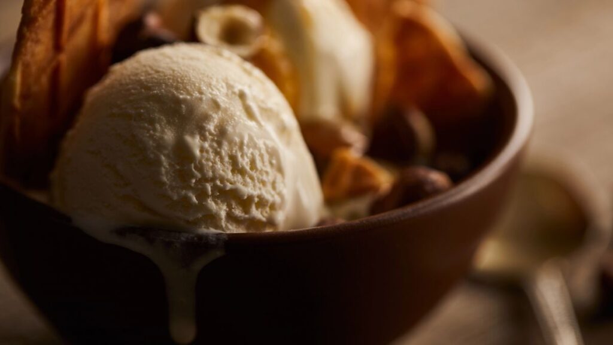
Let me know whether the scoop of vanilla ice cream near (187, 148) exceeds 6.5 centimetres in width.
No.
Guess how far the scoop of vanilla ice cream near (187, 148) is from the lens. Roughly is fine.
21 centimetres.
